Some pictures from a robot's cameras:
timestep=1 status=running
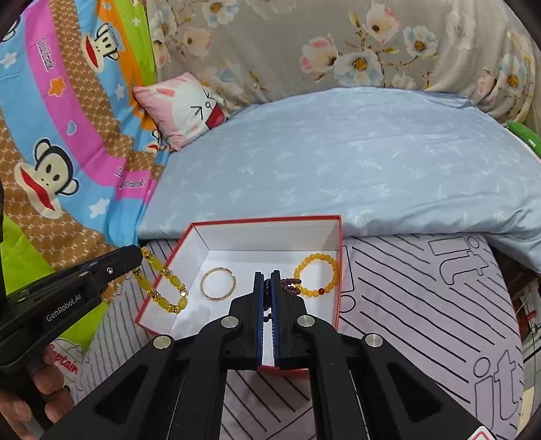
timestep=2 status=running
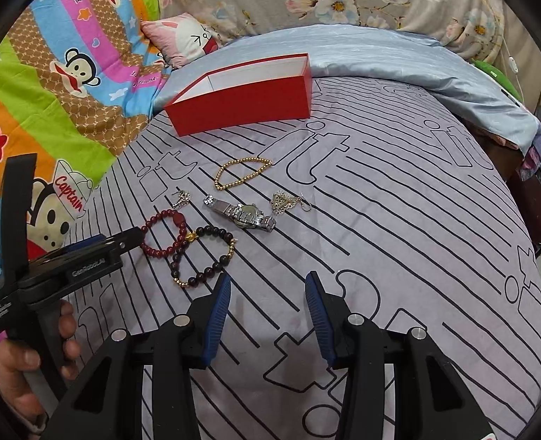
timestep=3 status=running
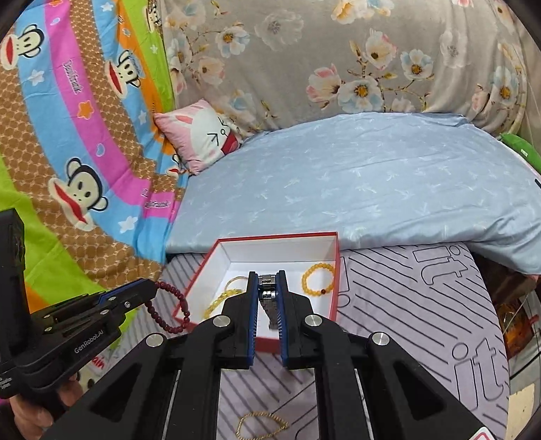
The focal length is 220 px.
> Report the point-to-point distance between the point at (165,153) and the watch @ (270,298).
90.7cm
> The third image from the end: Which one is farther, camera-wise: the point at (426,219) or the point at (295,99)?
The point at (295,99)
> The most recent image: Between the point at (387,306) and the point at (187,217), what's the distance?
53.9cm
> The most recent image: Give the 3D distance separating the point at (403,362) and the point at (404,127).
95.3cm
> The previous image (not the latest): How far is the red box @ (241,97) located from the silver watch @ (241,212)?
17.9cm
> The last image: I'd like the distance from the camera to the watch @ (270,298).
12.5cm
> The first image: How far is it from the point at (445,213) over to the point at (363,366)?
30.1cm
